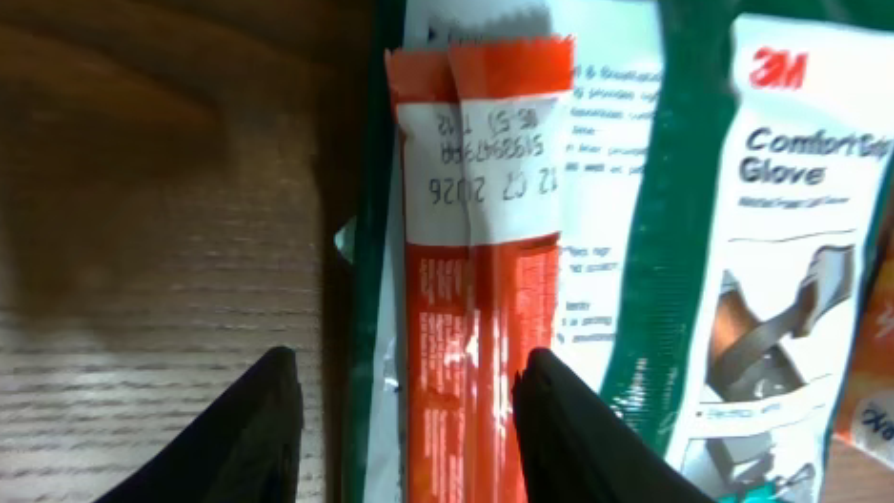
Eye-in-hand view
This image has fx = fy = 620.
Query: vertical offset, wrist-cam image, gripper line to the sachet at pixel [479, 201]
Result: 0.021 m up
Query: Estimate the vertical offset, in the end effector's frame, from the end-effector axis to the package at pixel [704, 162].
Result: 0.020 m up
Query: If the gripper moves 0.022 m in the direction it points, is it still short of the package at pixel [704, 162], or not? (Y/N)
Result: Y
Query: Estimate how much forward motion is left before the fingertips come level with the sachet at pixel [479, 201].
Result: 0.019 m
Query: So is the package at pixel [704, 162] left of the fingers, or right of them?
Result: Right
Query: need to line the fingers up with the sachet at pixel [479, 201], which way, left or right?
Result: Right
